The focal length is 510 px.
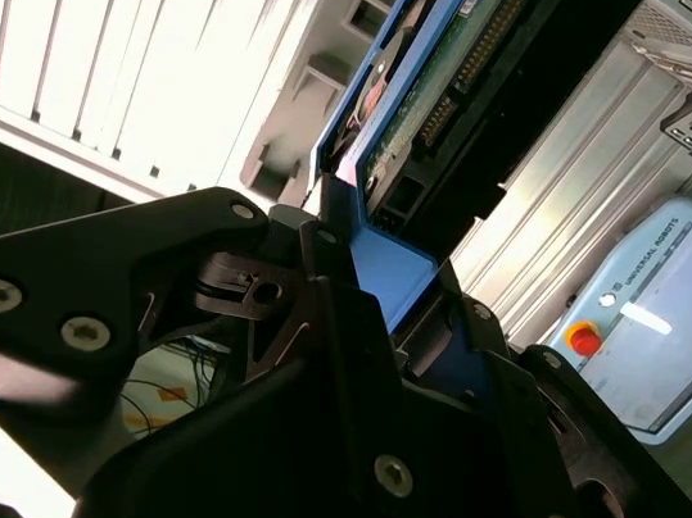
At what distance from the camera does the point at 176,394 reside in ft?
5.07

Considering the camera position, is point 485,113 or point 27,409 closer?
point 27,409

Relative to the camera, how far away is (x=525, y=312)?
1.936ft

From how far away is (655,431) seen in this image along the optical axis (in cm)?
64.2

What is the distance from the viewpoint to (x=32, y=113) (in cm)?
48.1

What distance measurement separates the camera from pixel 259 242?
0.359 ft

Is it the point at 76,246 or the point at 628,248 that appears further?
the point at 628,248

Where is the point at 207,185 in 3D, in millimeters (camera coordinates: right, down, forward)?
(-141, -75, 514)

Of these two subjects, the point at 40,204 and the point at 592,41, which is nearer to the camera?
the point at 592,41

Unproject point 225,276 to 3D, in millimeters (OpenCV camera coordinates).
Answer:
(-25, 4, 106)

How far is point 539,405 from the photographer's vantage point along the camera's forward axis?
9.5 centimetres

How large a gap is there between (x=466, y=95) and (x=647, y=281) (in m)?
0.50

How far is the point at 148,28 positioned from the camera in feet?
1.45

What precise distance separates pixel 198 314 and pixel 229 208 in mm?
24

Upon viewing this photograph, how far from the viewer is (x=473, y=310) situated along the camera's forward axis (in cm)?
12.8

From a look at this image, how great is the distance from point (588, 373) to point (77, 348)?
0.62 metres

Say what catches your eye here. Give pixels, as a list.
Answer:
- disk [442, 78]
